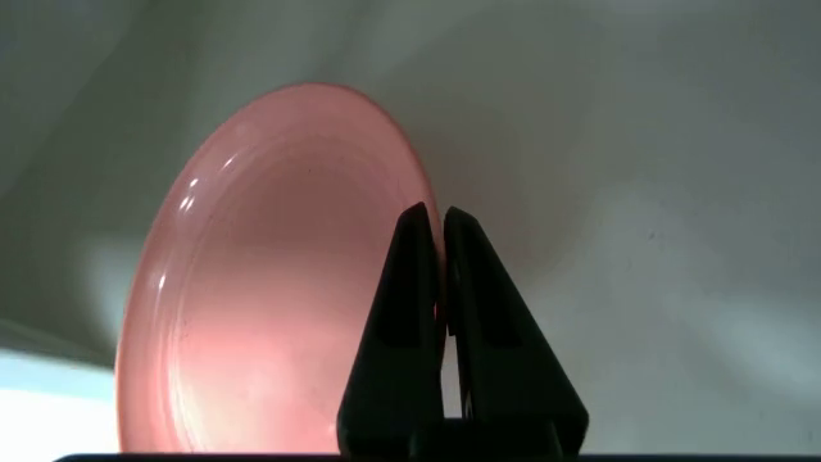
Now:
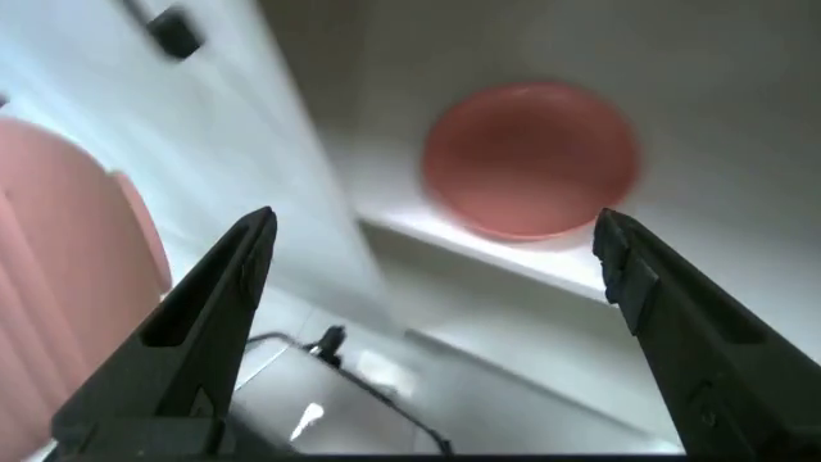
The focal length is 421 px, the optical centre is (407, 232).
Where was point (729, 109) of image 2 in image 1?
[706, 42]
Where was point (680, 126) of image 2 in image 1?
[617, 103]
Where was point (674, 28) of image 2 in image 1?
out of view
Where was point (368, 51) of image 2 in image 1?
[183, 113]
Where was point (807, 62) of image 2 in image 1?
out of view
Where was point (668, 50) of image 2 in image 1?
out of view
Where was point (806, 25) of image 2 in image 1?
out of view
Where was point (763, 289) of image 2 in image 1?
out of view
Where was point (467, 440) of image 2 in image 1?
out of view
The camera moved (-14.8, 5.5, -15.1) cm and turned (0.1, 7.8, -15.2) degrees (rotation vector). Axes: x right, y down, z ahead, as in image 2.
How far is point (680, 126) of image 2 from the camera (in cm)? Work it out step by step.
In image 1: (617, 103)
Lens distortion: small
Without the rotation = (617, 103) rotated by (-0.1, -7.8, 15.2) degrees = (574, 160)
Parallax in x = 574 - 680 = -106 px
Pixels from centre = 574 - 407 = 167 px
Depth = (focal length · move right - pixels from centre · move ahead) / parallax = (421 · (-14.8) - 167 · (-15.1)) / (-106) = (-6230.8 - (-2521.7)) / (-106) = -3709.1 / (-106) = 35.0 cm
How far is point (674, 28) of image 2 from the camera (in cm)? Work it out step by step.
In image 1: out of view, so can't triangulate
Depth by eye ≈ 40.0 cm
